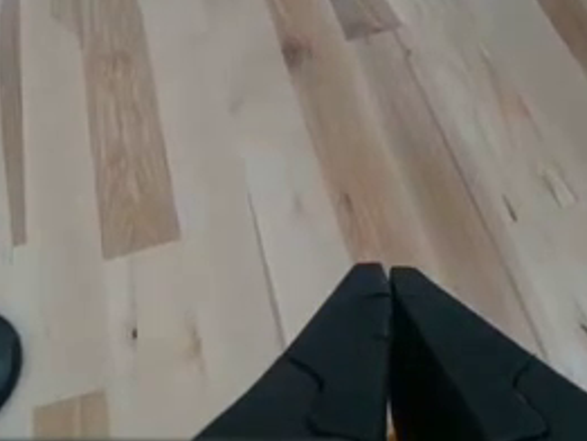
The distance from the camera to point 61,176 minus the distance to point 471,322 comes out to 37.5cm.
Along the camera's viewing axis, point 446,336 is 7.8cm out.
The estimated distance from point 208,412 to point 446,336 is 30.8cm.
Straight-line distance, point 471,322 to point 471,97: 38.6cm.
From the lens, point 498,401 is about 6.5cm away.
